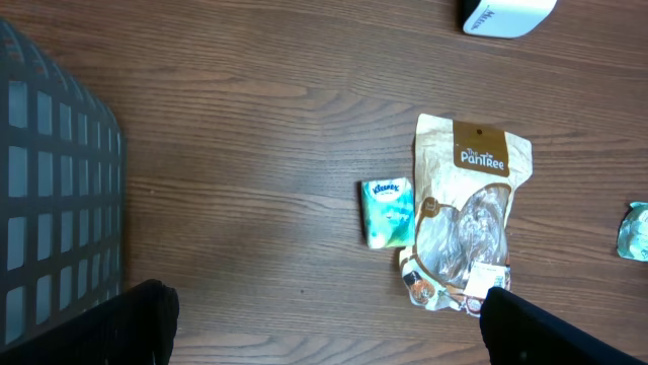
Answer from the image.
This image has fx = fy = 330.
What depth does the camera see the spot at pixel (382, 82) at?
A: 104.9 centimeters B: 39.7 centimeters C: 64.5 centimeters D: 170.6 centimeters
B: 39.7 centimeters
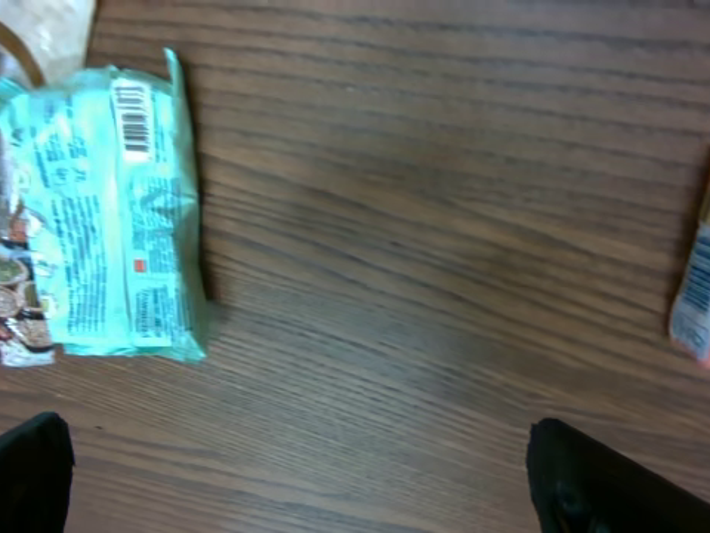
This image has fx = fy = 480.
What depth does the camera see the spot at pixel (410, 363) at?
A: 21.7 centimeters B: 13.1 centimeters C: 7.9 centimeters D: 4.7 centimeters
A: 21.7 centimeters
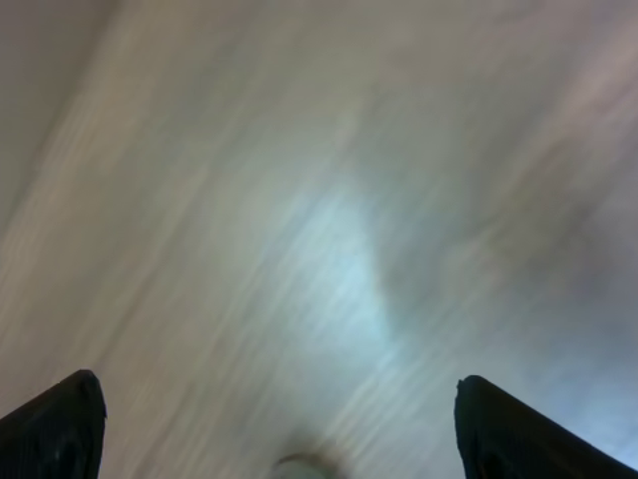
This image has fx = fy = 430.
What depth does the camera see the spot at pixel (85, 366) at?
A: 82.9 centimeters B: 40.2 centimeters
B: 40.2 centimeters
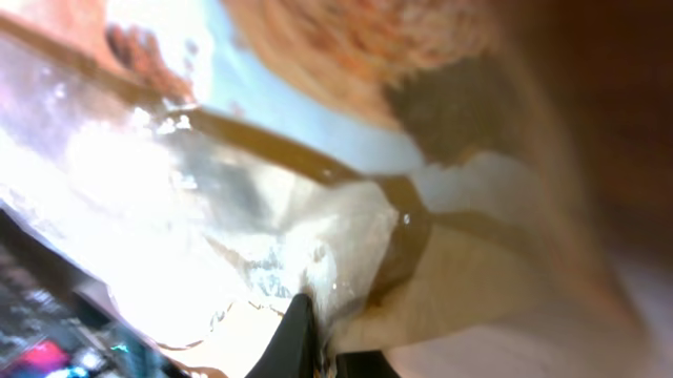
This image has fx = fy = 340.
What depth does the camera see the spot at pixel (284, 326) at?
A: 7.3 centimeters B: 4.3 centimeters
A: 7.3 centimeters
